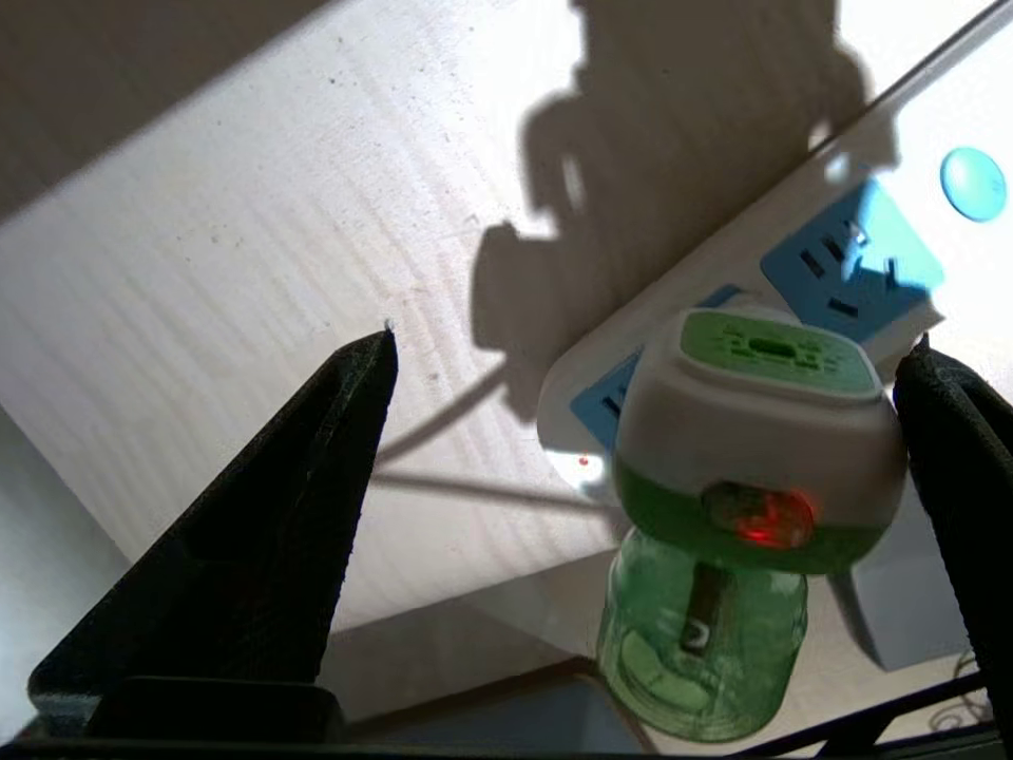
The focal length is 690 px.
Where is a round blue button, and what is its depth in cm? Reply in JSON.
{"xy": [970, 170], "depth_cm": 16.0}
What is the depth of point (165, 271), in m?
0.236
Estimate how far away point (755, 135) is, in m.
0.193
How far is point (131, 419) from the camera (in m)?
0.264
